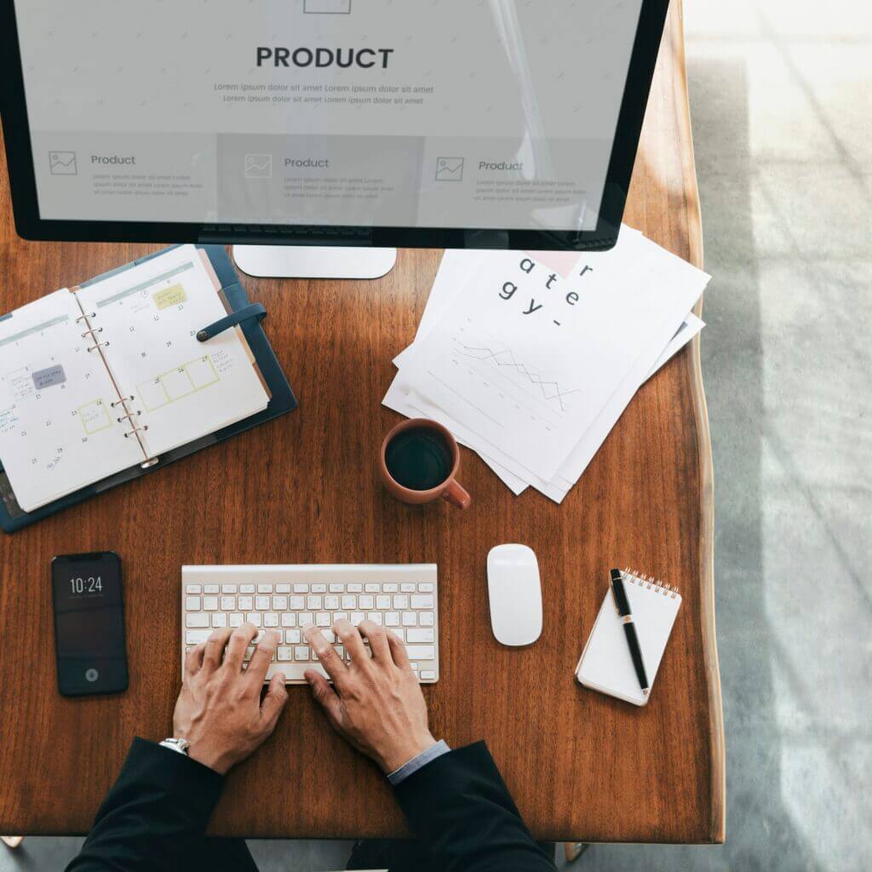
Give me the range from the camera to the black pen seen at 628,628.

135 centimeters.

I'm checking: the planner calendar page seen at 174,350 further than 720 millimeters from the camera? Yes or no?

Yes.

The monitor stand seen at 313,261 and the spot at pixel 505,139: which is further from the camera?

The monitor stand seen at 313,261.

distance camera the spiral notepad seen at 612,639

135 centimeters.

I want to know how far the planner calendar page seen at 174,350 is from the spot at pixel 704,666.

68 centimeters.

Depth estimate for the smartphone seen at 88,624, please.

133 centimeters.

